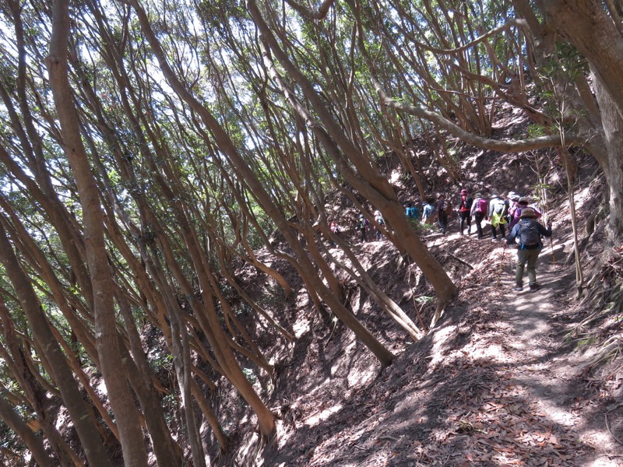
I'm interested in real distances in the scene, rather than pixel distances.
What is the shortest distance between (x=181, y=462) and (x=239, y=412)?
21.0 ft

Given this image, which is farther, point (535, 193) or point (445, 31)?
point (445, 31)

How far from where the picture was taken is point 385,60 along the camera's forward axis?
17625mm

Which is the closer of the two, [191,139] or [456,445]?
[456,445]

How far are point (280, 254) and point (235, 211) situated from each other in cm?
586

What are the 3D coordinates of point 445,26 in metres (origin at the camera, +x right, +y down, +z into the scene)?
(6.26, -9.69, 19.33)

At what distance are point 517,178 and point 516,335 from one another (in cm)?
1078

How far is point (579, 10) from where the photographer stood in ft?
10.9

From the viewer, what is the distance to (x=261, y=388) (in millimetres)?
13227

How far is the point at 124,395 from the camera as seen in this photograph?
12.0 ft

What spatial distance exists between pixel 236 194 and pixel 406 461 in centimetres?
885

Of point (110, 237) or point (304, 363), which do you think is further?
point (304, 363)

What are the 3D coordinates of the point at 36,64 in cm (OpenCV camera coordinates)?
(-607, -373, 912)

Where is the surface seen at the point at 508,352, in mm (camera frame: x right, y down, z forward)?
(2508, 1525, 5262)

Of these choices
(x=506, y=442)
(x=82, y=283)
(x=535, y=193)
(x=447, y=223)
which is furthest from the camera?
(x=447, y=223)

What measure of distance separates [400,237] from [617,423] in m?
4.89

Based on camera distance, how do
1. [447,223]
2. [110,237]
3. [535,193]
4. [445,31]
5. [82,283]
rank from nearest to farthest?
[82,283]
[110,237]
[535,193]
[447,223]
[445,31]

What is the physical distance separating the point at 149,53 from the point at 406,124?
11.6m

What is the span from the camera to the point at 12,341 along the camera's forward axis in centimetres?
650

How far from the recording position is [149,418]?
5.70 meters

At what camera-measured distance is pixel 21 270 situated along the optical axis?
16.7ft

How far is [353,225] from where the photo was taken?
2000cm

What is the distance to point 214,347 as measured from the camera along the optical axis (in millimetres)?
8336
